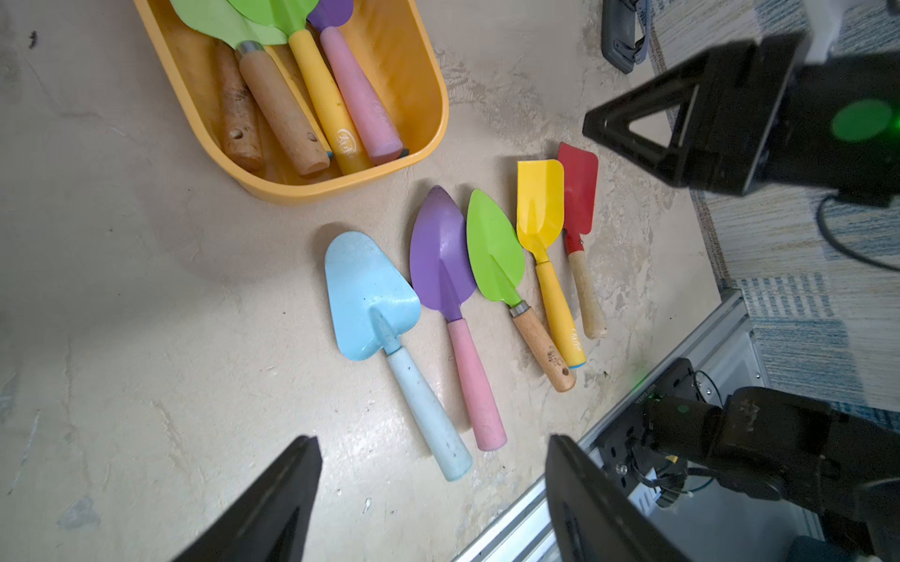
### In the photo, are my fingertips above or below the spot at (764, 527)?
The fingertips appear above the spot at (764, 527) in the photo.

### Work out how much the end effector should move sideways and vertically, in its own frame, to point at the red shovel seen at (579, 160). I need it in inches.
The in-plane displacement from the gripper axis to the red shovel seen at (579, 160) amounts to 6.5 in right and 1.3 in up.

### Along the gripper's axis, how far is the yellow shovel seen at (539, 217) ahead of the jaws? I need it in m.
Approx. 0.254 m.

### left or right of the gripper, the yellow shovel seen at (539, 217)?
I'm going with right.

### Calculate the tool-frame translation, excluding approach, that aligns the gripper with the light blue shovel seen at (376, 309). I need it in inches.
The gripper should go 1.8 in left and 1.9 in down.

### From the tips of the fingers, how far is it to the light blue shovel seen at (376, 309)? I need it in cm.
roughly 16.3 cm

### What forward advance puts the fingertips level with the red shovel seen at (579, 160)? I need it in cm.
31.4 cm along the approach axis.

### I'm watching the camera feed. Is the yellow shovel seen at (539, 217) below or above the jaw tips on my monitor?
In the image, the yellow shovel seen at (539, 217) is above the jaw tips.

